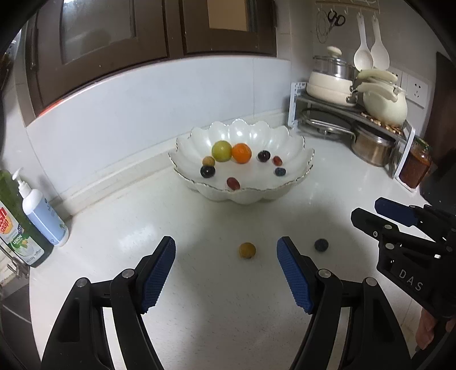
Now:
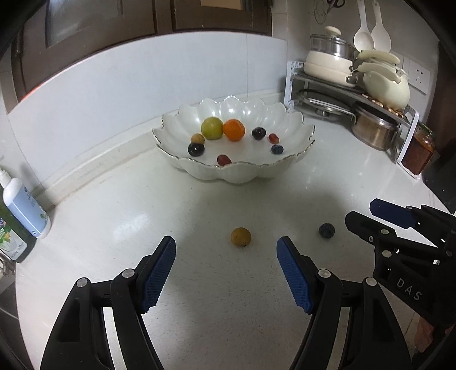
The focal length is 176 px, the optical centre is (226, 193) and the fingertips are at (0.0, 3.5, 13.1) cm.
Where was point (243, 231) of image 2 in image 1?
[249, 245]
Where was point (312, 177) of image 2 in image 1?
[314, 192]
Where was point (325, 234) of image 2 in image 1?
[319, 248]
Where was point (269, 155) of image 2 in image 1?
[273, 177]
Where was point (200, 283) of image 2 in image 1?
[211, 288]
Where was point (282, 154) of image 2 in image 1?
[285, 176]
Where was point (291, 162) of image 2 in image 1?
[291, 186]
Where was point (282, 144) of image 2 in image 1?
[284, 166]
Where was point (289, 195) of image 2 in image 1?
[290, 214]
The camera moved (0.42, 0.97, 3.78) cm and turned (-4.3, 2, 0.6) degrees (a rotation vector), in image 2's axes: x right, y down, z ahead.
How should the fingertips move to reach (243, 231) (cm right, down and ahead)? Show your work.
In image 1: (249, 245)
Lens distortion: small
Corrected for the turn = (249, 245) rotated by (4.3, -2, -0.6) degrees = (243, 231)
Shift in x = 243 - 243 = 0 px, too small to triangulate
Estimated depth: about 19.5 cm
Right of the camera = (x - centre x) * depth / focal length = (243 - 226) * 19.5 / 176 = 1.9 cm
Down from the camera = (y - centre y) * depth / focal length = (231 - 193) * 19.5 / 176 = 4.2 cm
From the fingertips = (right, down, depth) - fingertips = (1.9, 4.2, 19.5) - (0.0, 3.5, 13.1) = (1.9, 0.7, 6.4) cm
Is that point where the fingertips would close? no
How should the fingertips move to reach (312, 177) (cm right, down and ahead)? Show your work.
In image 1: (314, 192)
Lens distortion: small
Corrected for the turn = (314, 192) rotated by (4.3, -2, -0.6) degrees = (307, 178)
Shift in x = 307 - 312 = -5 px, too small to triangulate
Estimated depth: about 28.0 cm
Right of the camera: about 15.1 cm
Down from the camera: about -2.8 cm
From the fingertips = (right, down, depth) - fingertips = (15.1, -2.8, 28.0) - (0.0, 3.5, 13.1) = (15.1, -6.3, 14.9) cm
Is that point where the fingertips would close? no
